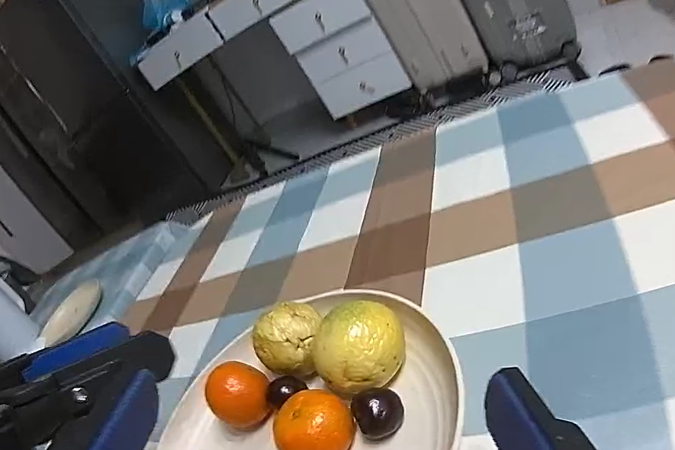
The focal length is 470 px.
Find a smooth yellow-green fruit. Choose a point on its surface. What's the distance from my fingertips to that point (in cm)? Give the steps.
Where the fingertips would meet: pixel (325, 382), depth ≈ 12.9 cm
Smooth yellow-green fruit: pixel (361, 342), depth ≈ 23.4 cm
Ahead = object depth - fingertip depth = 23.4 - 12.9 = 10.5 cm
Right of the fingertips ≈ 1.9 cm
Down from the fingertips ≈ 0.9 cm
Total distance = √(ahead² + right² + down²) = √(10.5² + 1.9² + 0.9²) = 10.7 cm
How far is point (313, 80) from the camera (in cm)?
173.0
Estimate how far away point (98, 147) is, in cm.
213.8
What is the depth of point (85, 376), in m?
0.140
